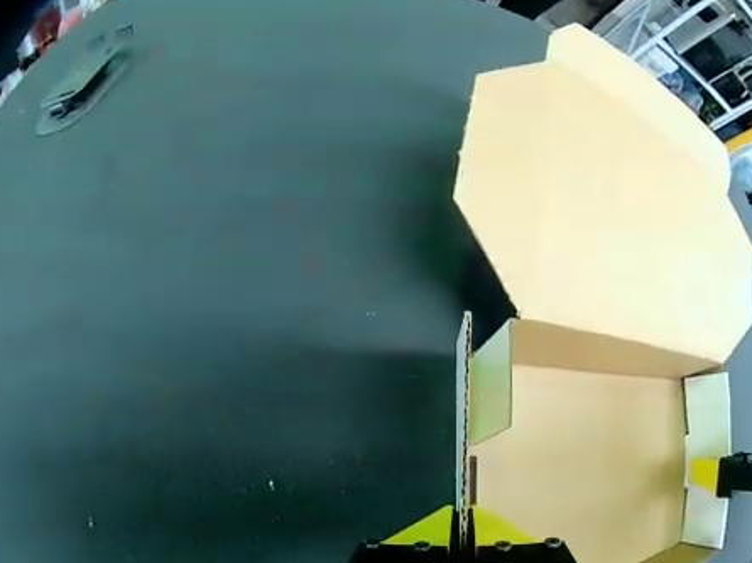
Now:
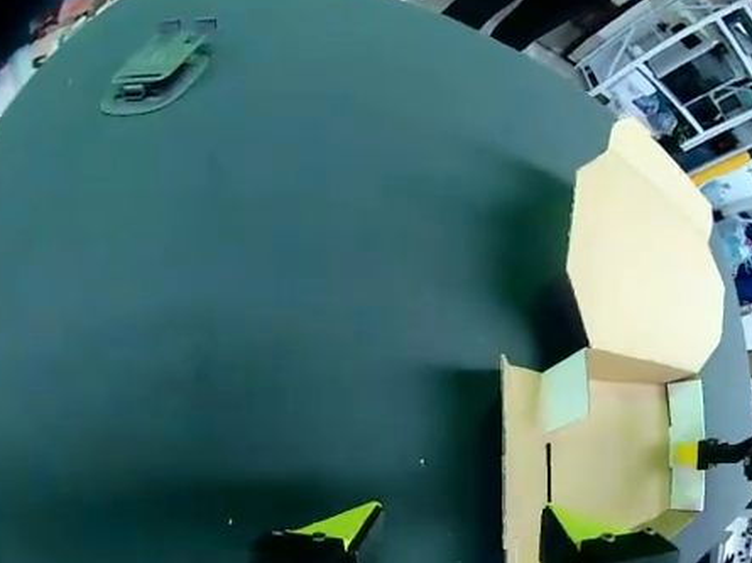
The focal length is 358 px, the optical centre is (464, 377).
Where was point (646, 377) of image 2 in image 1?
[652, 369]
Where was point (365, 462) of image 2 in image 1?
[209, 480]
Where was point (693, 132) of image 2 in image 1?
[721, 111]
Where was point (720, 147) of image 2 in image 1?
[748, 125]
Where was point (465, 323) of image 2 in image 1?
[348, 302]
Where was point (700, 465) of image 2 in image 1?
[721, 491]
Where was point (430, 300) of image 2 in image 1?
[300, 275]
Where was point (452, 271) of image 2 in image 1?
[336, 237]
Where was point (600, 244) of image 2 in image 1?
[535, 172]
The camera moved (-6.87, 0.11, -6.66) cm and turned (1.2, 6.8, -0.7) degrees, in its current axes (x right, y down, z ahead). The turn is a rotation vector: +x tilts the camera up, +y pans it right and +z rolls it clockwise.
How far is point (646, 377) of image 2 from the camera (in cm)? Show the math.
Match in image 1: (652, 369)
Lens distortion: too large to triangulate
Depth by eye ≈ 28.7 cm
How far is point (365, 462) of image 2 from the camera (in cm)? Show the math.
Match in image 1: (209, 480)
Lens distortion: too large to triangulate
Depth by eye ≈ 16.7 cm
